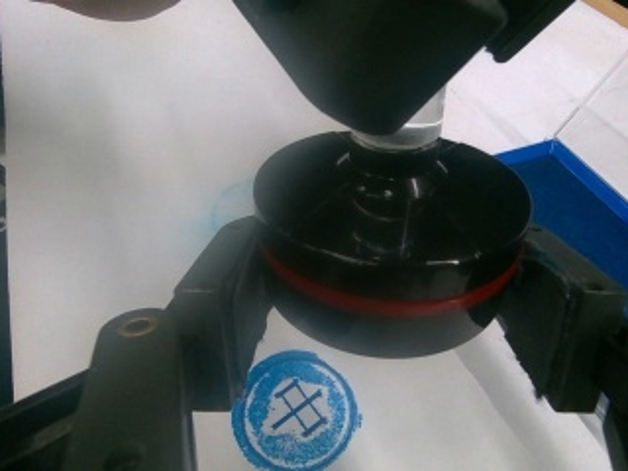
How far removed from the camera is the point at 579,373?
0.230ft

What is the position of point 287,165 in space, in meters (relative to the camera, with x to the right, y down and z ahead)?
(-0.005, -0.014, 0.085)

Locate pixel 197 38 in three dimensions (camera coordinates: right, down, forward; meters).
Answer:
(-0.082, -0.140, 0.309)

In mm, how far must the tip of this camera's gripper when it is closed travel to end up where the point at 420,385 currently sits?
73

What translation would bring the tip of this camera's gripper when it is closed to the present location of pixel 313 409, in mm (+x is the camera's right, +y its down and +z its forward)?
(-17, 55, 40)

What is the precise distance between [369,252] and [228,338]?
2.7cm

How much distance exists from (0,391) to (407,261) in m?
0.170

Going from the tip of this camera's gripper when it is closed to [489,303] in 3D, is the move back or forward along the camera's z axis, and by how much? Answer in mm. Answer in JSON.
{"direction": "back", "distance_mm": 34}

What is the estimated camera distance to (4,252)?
0.700 ft

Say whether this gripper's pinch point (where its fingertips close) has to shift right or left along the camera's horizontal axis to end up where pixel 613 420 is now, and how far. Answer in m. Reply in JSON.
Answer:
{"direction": "right", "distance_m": 0.030}

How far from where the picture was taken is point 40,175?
0.716 feet

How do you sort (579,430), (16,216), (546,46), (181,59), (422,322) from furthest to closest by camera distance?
(546,46) → (181,59) → (16,216) → (579,430) → (422,322)

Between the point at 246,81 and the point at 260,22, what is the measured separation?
0.790 feet

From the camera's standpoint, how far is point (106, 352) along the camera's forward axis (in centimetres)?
6.4

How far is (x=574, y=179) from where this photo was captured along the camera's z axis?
21.4 cm

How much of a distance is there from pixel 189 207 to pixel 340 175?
0.470 ft

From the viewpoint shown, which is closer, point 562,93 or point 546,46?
point 562,93

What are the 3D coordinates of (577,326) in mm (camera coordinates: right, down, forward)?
(44, 15, 68)

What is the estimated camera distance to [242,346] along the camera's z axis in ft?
0.249

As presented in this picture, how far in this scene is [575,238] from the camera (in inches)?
7.43

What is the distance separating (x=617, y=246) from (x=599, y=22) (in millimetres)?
310

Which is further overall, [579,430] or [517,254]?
[579,430]

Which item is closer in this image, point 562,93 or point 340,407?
point 340,407

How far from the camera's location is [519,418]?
151 millimetres

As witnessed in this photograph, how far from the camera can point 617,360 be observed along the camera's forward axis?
0.213 feet

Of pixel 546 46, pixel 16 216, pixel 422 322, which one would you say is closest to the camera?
pixel 422 322

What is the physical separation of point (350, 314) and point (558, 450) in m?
0.124
